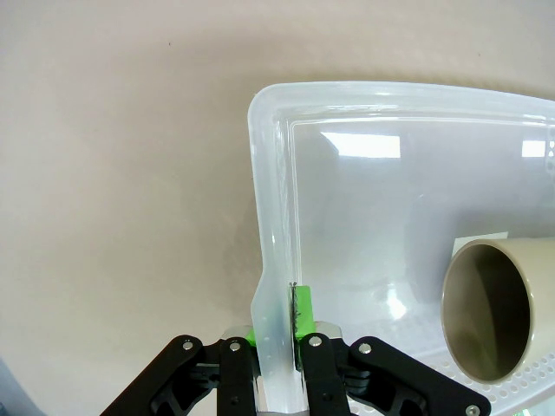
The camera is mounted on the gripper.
Q1. Quick one: depth of the surface at (84, 381)? Measure in centimetres. Format: JSON
A1. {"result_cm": 25.5}

Q2. distance from the surface at (380, 260) to the surface at (63, 225)? Measure in centimetres. Format: JSON
A2. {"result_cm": 21.3}

Q3. Of the surface at (324, 402) and the surface at (380, 260), which is a longer way from the camera? Format: JSON
A3. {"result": "surface at (380, 260)"}

Q4. how far past the surface at (402, 120) is the surface at (63, 225), depth-wise
Measure in centimetres. Format: JSON
A4. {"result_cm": 3.7}

Q5. What's the length of the vector from the surface at (324, 402) to the surface at (402, 120)? Measure in centimetres. Format: JSON
A5. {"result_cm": 13.6}

